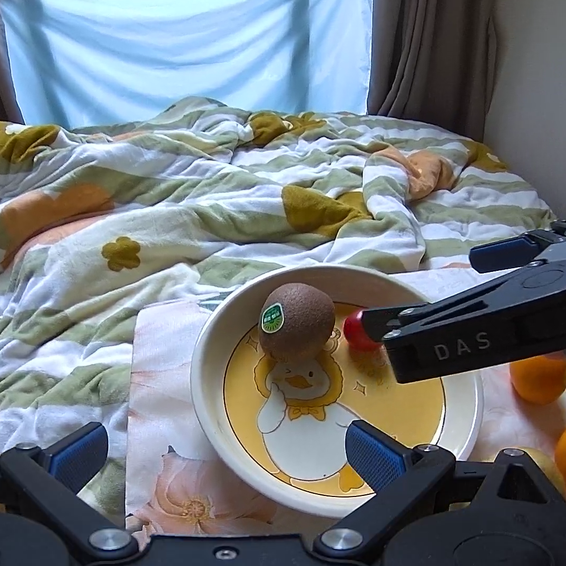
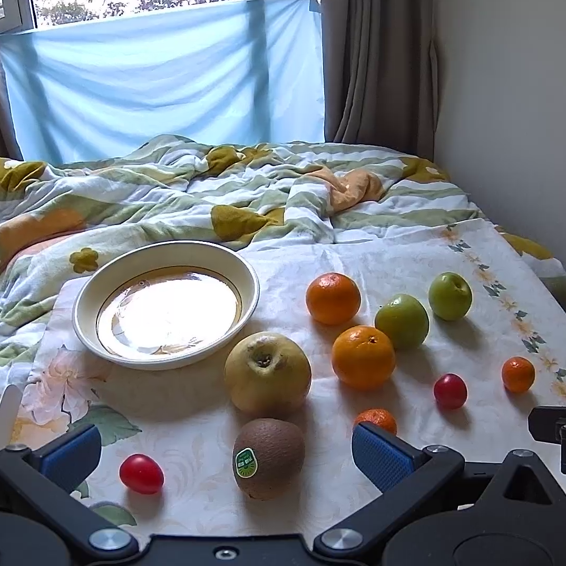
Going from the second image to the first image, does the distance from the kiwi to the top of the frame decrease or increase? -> Decrease.
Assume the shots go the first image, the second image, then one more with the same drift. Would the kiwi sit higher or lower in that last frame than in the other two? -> Lower.
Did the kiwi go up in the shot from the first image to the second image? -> No.
